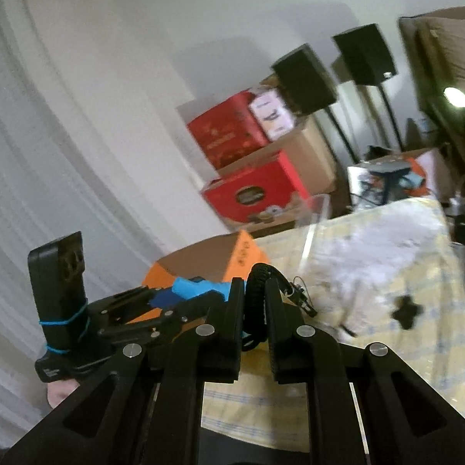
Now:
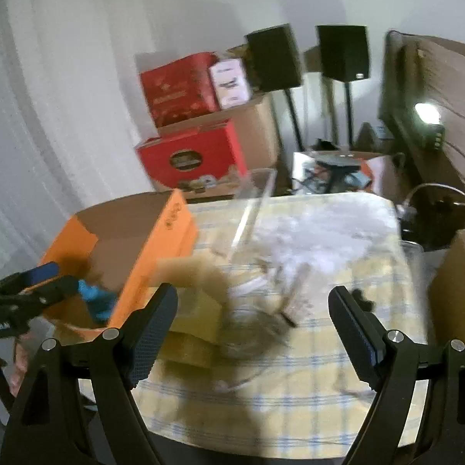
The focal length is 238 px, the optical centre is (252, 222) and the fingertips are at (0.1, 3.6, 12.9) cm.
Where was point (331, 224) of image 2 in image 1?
[377, 239]
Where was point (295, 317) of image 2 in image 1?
[353, 327]
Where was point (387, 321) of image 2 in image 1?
[437, 320]
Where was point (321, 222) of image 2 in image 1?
[368, 239]
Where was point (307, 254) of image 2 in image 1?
[359, 270]
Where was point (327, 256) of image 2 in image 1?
[378, 269]
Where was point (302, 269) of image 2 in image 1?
[357, 285]
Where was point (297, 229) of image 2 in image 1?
[347, 250]
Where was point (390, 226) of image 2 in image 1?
[435, 228]
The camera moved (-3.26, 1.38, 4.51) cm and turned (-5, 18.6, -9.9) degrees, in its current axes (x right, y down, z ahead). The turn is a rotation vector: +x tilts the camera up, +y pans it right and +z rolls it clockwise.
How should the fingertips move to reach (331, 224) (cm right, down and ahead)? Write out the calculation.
In image 1: (377, 239)
Lens distortion: too large to triangulate
Depth by eye ≈ 27.5 cm
Right of the camera ≈ 9.4 cm
Down from the camera ≈ 0.3 cm
From the fingertips = (right, down, depth) - fingertips = (9.4, 0.3, 27.5) - (0.1, 3.6, 12.9) = (9.3, -3.3, 14.6) cm
If I closed now, would that point be between the fingertips? no
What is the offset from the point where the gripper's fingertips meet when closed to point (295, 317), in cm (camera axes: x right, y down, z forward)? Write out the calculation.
In image 1: (353, 327)
Lens distortion: too large to triangulate
Depth by eye ≈ 23.6 cm
Right of the camera ≈ 4.5 cm
Down from the camera ≈ 10.1 cm
From the fingertips = (right, down, depth) - fingertips = (4.5, 10.1, 23.6) - (0.1, 3.6, 12.9) = (4.4, 6.5, 10.7) cm
If I closed now, would that point be between the fingertips? no
